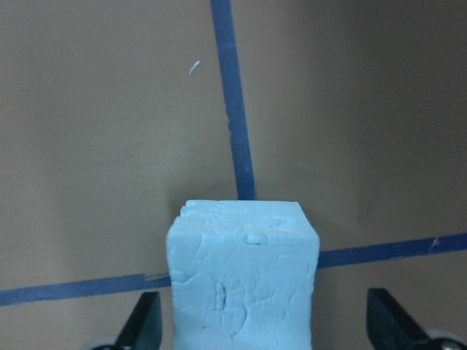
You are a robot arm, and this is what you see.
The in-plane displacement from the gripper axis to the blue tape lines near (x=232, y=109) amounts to 1.4 cm to the left and 9.0 cm up.
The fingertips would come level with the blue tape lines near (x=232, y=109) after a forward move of 2.8 cm.
